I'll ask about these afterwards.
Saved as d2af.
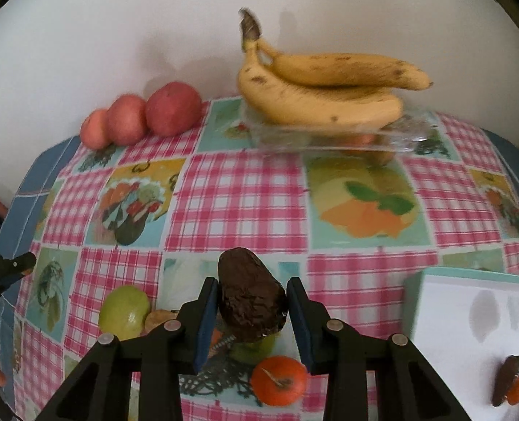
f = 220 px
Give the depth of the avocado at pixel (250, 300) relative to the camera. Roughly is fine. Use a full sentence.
The photo places the avocado at pixel (250, 300) at a depth of 10 centimeters.
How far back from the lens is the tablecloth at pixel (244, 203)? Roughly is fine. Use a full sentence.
The distance from the camera to the tablecloth at pixel (244, 203) is 20 centimeters.
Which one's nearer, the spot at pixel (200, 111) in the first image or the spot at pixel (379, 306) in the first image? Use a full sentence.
In the depth comparison of the spot at pixel (200, 111) in the first image and the spot at pixel (379, 306) in the first image, the closer one is the spot at pixel (379, 306) in the first image.
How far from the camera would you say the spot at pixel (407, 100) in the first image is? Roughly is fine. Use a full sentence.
The spot at pixel (407, 100) in the first image appears at a camera distance of 28 centimeters.
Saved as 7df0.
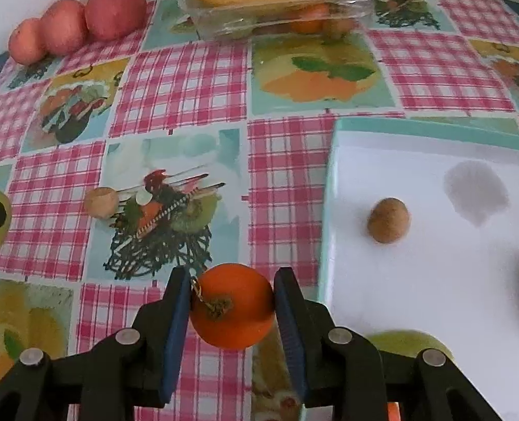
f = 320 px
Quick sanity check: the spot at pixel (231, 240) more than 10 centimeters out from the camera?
Yes.
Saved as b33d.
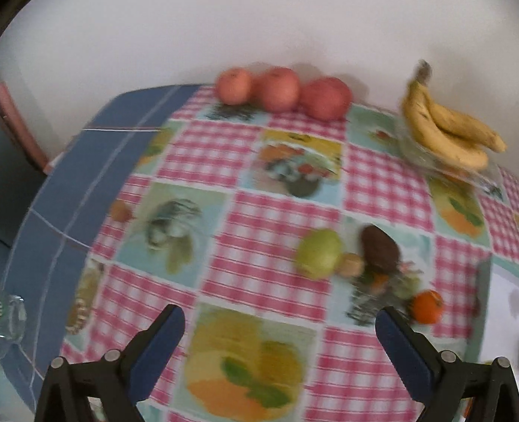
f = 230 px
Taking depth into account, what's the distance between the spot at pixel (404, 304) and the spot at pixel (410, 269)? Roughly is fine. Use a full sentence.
The spot at pixel (404, 304) and the spot at pixel (410, 269) are 4 centimeters apart.
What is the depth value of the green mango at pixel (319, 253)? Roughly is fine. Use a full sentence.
From the viewpoint of this photo, the green mango at pixel (319, 253) is 19 centimeters away.
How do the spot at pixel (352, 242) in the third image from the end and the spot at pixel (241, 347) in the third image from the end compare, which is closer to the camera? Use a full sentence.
Depth-wise, of the spot at pixel (352, 242) in the third image from the end and the spot at pixel (241, 347) in the third image from the end, the nearer is the spot at pixel (241, 347) in the third image from the end.
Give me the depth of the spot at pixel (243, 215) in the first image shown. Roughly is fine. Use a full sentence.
The range from the camera to the spot at pixel (243, 215) in the first image shown is 20 centimeters.
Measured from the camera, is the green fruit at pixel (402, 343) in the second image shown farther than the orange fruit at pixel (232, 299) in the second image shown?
Yes.
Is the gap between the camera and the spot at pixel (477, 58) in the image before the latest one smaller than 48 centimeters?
Yes.
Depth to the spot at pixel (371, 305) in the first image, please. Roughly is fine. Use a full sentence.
Along the camera's viewing axis, the spot at pixel (371, 305) in the first image is 15 centimeters out.
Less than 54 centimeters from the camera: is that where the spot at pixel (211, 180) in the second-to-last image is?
Yes.
